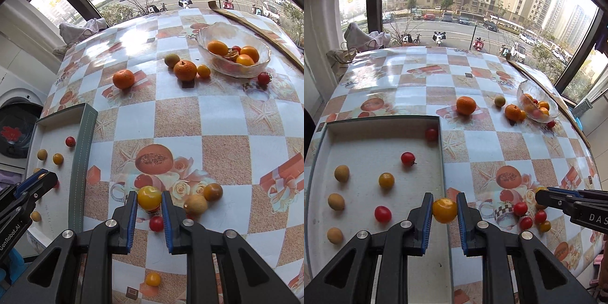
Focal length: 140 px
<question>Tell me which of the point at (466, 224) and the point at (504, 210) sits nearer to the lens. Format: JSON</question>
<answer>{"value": "point at (466, 224)"}</answer>
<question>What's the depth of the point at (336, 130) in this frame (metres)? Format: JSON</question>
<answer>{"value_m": 0.193}</answer>
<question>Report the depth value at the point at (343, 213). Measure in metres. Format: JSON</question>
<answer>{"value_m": 0.147}</answer>
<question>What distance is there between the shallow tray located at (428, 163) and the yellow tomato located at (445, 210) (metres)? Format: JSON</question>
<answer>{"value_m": 0.120}</answer>
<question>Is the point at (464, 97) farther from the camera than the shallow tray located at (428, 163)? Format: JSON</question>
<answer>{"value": true}</answer>
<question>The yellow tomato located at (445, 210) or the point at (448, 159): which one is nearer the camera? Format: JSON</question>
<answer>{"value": "yellow tomato located at (445, 210)"}</answer>
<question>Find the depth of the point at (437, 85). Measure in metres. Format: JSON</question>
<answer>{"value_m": 0.311}</answer>
